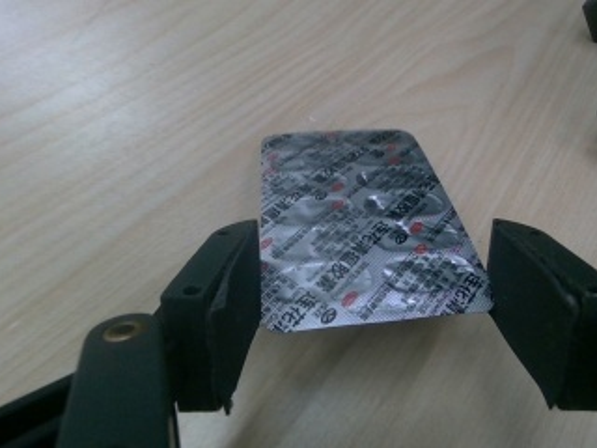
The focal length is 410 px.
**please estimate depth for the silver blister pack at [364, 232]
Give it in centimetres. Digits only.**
10.0

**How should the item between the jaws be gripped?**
Hold it gently by its side edges so the thin foil isn't crushed or punctured.

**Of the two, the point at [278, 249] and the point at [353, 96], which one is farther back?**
point at [353, 96]

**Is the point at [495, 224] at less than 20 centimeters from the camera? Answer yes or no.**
yes

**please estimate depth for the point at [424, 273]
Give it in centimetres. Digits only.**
9.2

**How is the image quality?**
Somewhat dim, grainy and slightly soft.

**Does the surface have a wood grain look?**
Yes, it does.

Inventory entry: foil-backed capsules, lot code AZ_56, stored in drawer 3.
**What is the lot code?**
AZ_56

